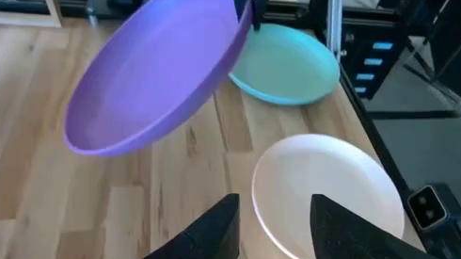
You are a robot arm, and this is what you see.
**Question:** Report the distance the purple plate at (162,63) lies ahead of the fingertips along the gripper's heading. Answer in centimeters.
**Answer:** Approximately 19 cm.

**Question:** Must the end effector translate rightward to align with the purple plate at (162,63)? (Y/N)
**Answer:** N.

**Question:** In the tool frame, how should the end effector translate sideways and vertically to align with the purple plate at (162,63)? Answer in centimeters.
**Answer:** 9 cm to the left / 4 cm up.

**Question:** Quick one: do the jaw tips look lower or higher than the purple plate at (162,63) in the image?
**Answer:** Lower.

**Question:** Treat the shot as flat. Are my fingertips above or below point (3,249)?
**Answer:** Above.

